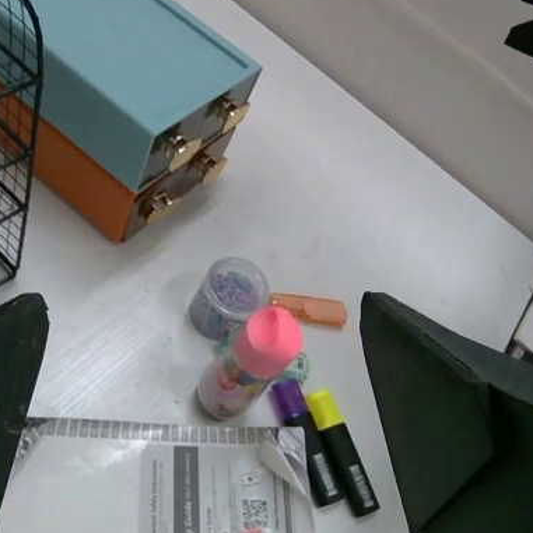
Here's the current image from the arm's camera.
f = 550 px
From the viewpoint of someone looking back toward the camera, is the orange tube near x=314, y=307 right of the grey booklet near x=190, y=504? no
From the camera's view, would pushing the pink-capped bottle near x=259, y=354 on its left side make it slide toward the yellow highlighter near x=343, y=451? yes
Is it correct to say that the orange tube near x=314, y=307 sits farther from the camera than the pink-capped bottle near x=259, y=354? yes
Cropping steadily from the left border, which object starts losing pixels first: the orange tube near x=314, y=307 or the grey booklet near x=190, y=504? the grey booklet
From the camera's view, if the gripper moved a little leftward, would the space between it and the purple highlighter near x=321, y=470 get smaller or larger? larger
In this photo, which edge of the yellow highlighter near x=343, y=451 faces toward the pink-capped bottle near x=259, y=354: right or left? left
